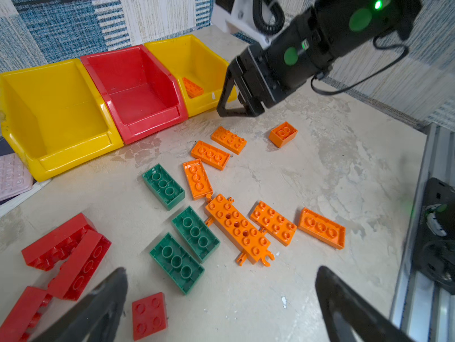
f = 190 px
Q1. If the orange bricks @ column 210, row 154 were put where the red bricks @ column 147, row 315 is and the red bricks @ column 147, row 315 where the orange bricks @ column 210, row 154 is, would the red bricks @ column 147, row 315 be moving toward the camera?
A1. no

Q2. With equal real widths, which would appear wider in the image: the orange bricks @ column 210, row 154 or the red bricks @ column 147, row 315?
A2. the red bricks

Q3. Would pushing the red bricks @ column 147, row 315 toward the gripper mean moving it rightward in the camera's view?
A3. yes

